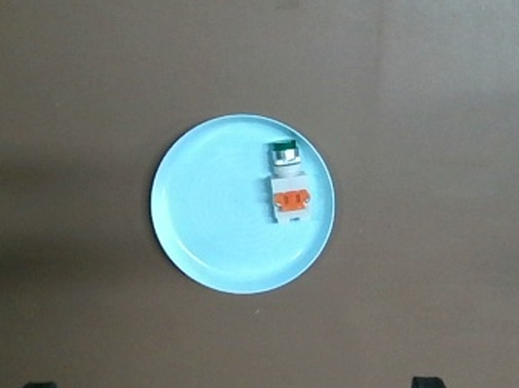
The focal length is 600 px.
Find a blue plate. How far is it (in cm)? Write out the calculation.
Position in the image: (217, 224)
Endpoints: (150, 204), (334, 204)
Size in the image = 334 − 150 = 184 px
Physical size ≈ 18.8 cm
Distance = focal length × physical size / size in the image = 600 × 18.8 / 184 = 61.3 cm
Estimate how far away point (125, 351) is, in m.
0.644
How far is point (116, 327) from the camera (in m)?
0.639
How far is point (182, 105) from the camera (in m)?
0.601
